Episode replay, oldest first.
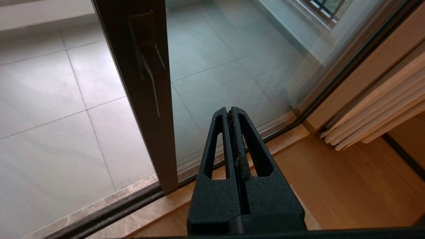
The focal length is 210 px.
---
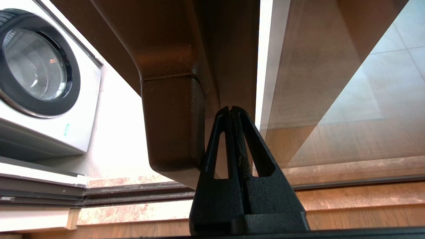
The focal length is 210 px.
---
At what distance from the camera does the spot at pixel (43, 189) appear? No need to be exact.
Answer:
1009mm
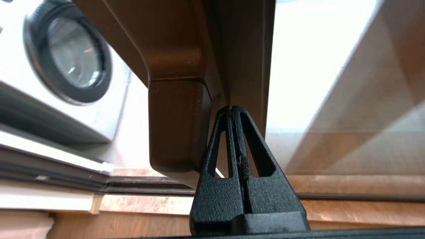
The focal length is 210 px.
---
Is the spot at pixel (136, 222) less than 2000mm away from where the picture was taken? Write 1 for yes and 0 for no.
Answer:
1
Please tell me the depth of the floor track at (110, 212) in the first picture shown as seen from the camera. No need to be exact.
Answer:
1149mm
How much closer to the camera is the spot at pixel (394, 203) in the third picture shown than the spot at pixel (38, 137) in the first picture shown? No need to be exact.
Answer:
213mm
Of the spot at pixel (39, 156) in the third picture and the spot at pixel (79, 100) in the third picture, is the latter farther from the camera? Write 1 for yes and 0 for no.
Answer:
1
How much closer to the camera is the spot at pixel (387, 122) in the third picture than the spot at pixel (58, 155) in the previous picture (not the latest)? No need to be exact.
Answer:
316mm
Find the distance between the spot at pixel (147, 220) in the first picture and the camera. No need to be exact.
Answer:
1169mm
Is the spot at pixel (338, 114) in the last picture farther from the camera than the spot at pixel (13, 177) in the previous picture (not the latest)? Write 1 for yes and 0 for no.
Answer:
1
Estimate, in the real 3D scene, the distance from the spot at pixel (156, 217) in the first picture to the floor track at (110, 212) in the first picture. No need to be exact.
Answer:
250mm
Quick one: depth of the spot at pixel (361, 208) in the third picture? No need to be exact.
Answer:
985mm
